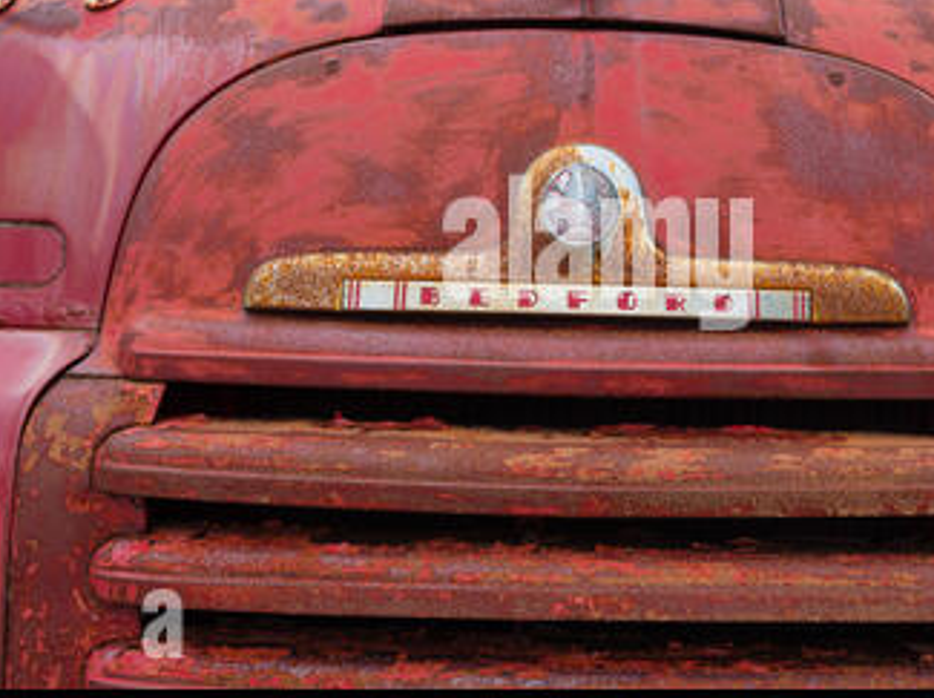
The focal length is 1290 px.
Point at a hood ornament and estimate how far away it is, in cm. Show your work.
Pixel: (602, 288)
Edges: (262, 265), (906, 294)
Apparent size = √((906 − 262)² + (294 − 265)²) = 645 px
Real size ≈ 49.9 cm
Depth = focal length × real size ÷ apparent size = 1290 × 49.9 ÷ 645 = 99.8 cm
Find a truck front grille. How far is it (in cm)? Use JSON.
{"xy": [544, 544], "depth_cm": 98.7}
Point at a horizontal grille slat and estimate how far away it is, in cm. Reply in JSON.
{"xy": [535, 670], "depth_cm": 94.4}
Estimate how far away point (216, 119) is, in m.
1.052
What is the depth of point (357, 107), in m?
1.040
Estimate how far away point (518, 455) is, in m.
0.958
